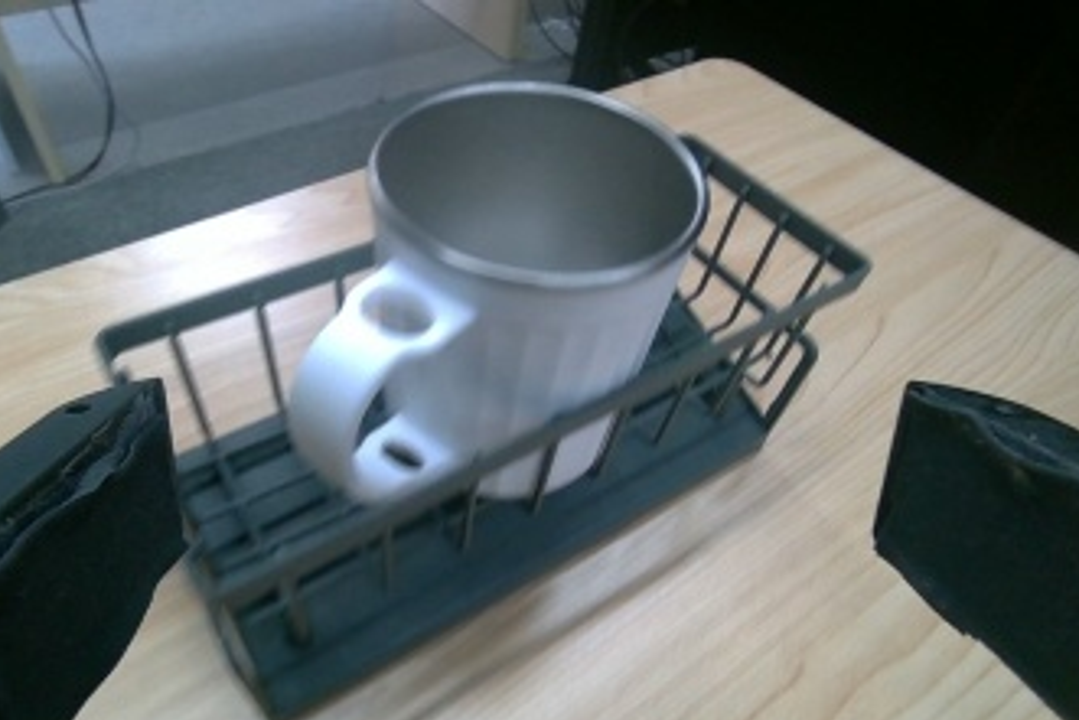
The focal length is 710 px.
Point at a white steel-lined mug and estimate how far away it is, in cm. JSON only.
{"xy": [542, 190], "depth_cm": 22.3}
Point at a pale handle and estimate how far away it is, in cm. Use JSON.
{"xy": [399, 320], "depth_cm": 17.5}
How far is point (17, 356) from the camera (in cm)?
33.0
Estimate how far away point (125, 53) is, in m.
1.818
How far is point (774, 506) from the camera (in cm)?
29.4
